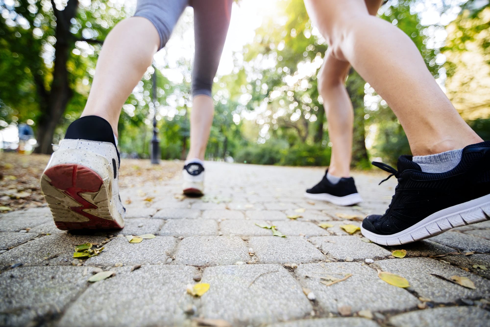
the gray ankle sock at column 439, row 161 observed depth (cm): 38.8
